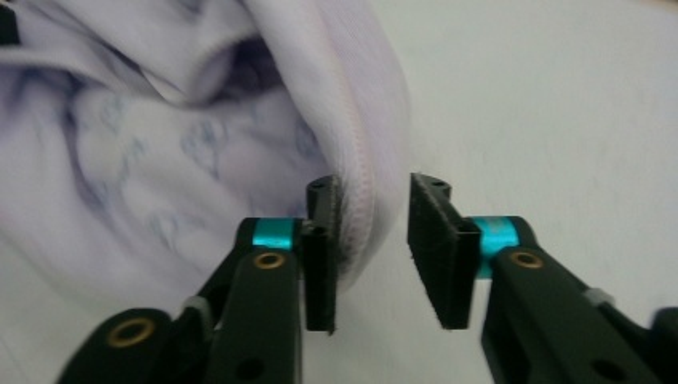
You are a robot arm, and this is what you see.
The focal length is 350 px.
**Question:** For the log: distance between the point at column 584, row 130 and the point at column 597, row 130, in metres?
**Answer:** 0.008

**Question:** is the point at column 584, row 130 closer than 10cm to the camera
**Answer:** no

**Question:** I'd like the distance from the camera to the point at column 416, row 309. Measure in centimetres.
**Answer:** 15.0

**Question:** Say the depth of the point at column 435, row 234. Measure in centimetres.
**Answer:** 8.5

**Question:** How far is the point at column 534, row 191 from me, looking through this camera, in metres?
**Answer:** 0.185

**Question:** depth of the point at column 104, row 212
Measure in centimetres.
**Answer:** 15.7

